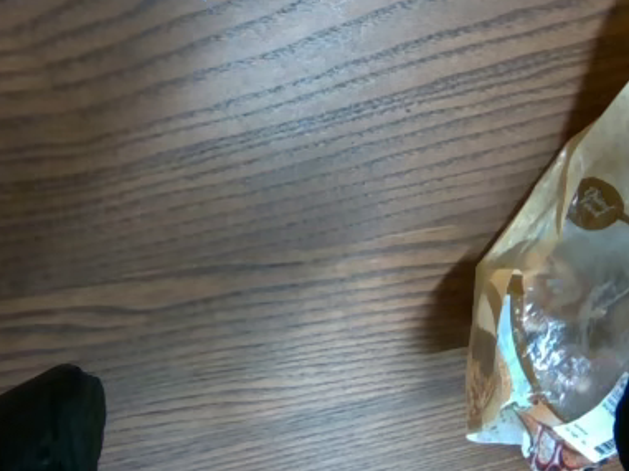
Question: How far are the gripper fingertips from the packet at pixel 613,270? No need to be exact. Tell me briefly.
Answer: Approximately 7 inches.

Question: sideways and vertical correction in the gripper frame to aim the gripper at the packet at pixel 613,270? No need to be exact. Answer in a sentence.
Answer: Move the gripper 4 inches right and 2 inches down.

